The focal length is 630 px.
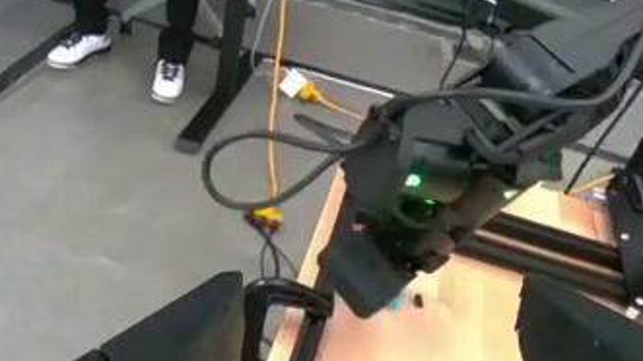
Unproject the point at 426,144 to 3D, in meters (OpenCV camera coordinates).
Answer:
(0.068, -0.023, 0.410)

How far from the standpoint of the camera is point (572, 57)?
1.358ft

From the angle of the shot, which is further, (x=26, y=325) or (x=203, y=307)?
(x=26, y=325)

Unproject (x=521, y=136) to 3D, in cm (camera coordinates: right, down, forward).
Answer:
(12.9, -2.8, 40.7)

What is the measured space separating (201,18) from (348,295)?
99.94 inches

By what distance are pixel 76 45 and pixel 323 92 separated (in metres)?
0.958

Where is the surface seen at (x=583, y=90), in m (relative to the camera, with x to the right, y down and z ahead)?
(0.169, -0.058, 0.406)

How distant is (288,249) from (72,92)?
3.340 feet

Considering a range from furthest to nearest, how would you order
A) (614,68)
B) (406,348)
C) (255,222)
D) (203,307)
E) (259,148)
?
1. (259,148)
2. (255,222)
3. (406,348)
4. (614,68)
5. (203,307)

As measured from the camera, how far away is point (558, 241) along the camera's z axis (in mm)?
712

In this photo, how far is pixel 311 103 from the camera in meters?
2.480

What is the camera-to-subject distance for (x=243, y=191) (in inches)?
78.34

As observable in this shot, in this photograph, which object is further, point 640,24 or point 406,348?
point 406,348

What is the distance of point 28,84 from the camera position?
2.216 m

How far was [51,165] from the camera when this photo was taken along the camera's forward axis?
6.293ft

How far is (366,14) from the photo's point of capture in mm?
3294

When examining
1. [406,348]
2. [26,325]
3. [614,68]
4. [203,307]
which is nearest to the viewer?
[203,307]

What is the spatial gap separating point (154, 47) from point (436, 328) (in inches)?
88.83

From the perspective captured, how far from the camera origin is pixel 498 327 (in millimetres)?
609

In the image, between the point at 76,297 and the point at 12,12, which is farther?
the point at 12,12

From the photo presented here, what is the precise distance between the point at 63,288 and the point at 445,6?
2521 mm

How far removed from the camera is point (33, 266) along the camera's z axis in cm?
161.0

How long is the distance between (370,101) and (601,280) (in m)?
1.954
